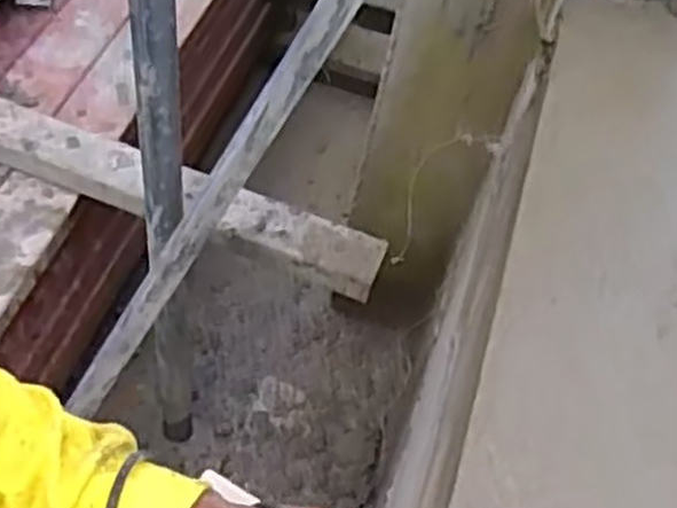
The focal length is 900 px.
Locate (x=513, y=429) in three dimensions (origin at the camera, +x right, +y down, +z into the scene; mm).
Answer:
(107, 107, 547)

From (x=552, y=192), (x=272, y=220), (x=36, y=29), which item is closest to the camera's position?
(x=552, y=192)

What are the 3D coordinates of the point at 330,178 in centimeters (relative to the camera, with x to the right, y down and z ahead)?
(-1.6, -16.1, 190.6)

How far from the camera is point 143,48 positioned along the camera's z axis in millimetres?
922

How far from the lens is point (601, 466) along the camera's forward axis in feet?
1.79

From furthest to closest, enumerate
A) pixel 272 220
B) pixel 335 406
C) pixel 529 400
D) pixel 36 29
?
pixel 335 406
pixel 36 29
pixel 272 220
pixel 529 400

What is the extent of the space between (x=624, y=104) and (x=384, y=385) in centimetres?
96.3

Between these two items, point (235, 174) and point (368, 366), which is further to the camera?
point (368, 366)

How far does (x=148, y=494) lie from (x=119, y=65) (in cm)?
112.1

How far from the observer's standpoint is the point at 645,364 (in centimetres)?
58.0

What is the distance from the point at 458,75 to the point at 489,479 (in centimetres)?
79.1

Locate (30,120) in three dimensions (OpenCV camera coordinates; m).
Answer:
(-0.431, -0.186, 1.269)

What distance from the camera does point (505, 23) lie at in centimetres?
111.9

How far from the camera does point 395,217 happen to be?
142.6 cm

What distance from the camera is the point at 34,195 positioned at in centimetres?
123.5

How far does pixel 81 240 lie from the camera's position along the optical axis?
132.1 centimetres

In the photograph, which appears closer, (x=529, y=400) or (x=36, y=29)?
(x=529, y=400)

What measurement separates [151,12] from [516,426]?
56.0 cm

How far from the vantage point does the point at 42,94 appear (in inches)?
53.66

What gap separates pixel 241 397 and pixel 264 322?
177 millimetres

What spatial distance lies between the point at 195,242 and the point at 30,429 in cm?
65.3

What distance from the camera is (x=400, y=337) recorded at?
1652 millimetres

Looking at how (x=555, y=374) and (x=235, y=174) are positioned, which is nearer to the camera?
(x=555, y=374)
